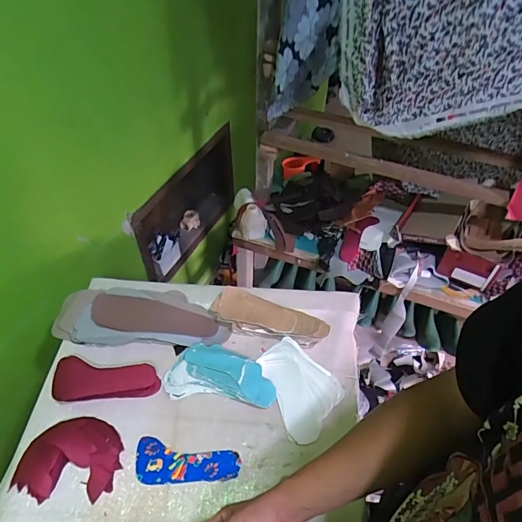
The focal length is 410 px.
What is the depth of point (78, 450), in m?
0.690
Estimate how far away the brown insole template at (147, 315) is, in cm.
85.6
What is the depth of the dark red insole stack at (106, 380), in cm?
77.5
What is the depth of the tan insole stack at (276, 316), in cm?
85.5
